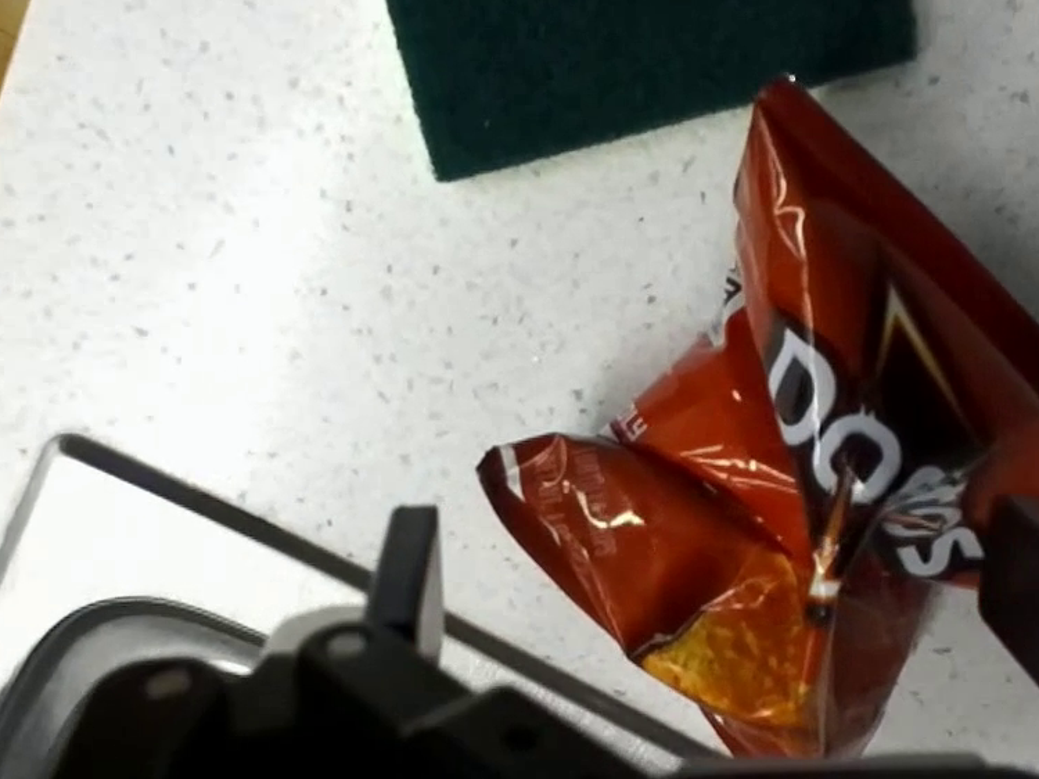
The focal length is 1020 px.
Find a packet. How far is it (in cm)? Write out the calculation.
Position in the image: (751, 530)
Opposite edges: (654, 675), (1022, 308)
Span in pixels = sqrt((1022 - 654)^2 + (675 - 308)^2) = 520 px
True span ≈ 10.5 cm
Depth = focal length * true span / span in pixels = 1020 * 10.5 / 520 = 20.6 cm
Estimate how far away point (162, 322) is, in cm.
27.0
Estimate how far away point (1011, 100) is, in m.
0.23
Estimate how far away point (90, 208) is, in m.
0.26
